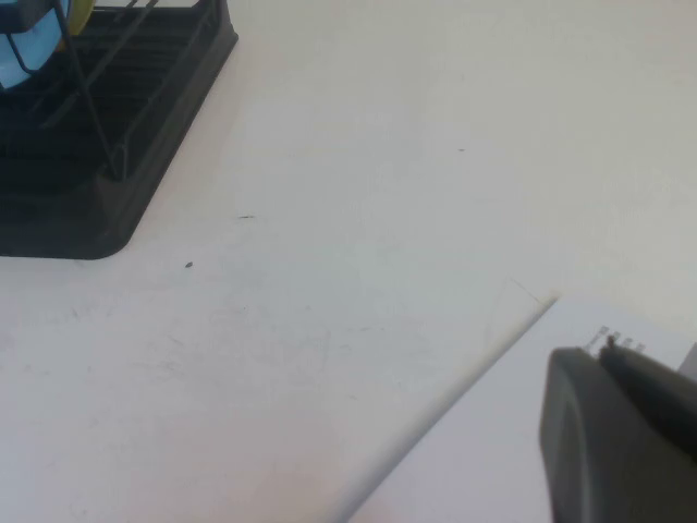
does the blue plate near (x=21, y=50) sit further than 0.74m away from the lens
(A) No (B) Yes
A
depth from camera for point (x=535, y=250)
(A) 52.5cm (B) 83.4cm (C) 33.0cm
C
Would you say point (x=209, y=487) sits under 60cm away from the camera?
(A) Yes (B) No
A
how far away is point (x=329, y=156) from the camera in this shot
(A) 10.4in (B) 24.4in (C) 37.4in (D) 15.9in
D
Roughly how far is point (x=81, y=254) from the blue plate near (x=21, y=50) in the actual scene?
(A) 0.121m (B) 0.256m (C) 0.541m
A
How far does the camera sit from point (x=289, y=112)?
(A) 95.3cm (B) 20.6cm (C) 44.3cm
C
